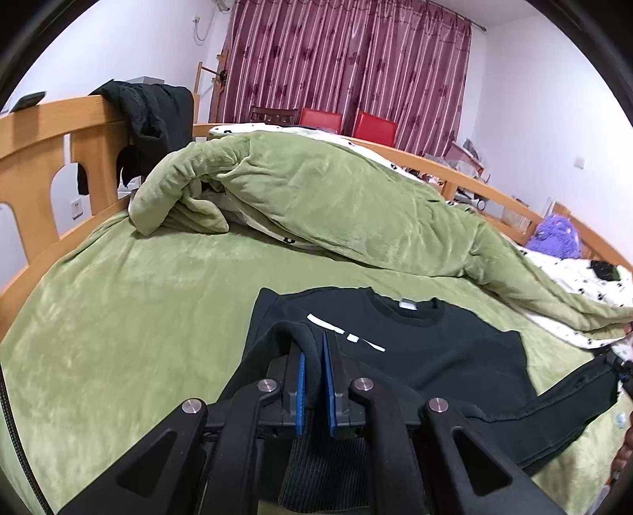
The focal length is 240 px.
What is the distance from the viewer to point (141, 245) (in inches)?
18.39

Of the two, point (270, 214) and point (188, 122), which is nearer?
point (270, 214)

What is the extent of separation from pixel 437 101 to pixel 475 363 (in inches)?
96.58

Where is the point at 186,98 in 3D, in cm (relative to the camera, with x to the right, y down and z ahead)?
(-45.0, -63.3, 60.8)

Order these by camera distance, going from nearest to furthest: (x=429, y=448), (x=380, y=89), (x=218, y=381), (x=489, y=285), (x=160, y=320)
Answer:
(x=429, y=448) < (x=218, y=381) < (x=160, y=320) < (x=489, y=285) < (x=380, y=89)

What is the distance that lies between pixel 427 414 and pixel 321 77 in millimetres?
2362

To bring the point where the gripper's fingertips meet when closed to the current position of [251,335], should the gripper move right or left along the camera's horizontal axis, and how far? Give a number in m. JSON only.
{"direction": "left", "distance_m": 0.082}

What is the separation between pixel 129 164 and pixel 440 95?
99.69 inches

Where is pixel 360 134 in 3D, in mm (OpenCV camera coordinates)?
(395, -1161, 1741)

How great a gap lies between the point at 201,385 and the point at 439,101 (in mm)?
2675

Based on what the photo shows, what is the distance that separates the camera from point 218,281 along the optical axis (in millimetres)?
422

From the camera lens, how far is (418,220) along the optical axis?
2.030ft

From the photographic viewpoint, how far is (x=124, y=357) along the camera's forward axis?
0.824 feet

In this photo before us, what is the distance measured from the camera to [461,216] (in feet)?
1.988

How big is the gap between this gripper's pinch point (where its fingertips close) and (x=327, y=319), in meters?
0.255

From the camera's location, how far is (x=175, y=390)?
239 mm

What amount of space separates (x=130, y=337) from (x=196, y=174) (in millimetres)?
367

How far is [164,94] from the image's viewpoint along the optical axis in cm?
49.3

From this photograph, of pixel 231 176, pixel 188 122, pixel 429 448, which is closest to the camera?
pixel 429 448

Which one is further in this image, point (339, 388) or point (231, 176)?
point (231, 176)

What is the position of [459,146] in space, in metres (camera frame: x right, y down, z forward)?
(1.325, -1.161, 1.672)

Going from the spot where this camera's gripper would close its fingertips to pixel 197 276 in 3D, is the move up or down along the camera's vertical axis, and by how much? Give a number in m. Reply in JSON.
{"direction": "up", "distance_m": 0.033}

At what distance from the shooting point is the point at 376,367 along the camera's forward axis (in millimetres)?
305

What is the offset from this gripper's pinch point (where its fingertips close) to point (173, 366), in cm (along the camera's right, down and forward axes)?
(-18.2, 8.4, 13.5)

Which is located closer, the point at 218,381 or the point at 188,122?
the point at 218,381

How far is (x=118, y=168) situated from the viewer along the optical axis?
0.502 meters

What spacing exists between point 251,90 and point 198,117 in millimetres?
609
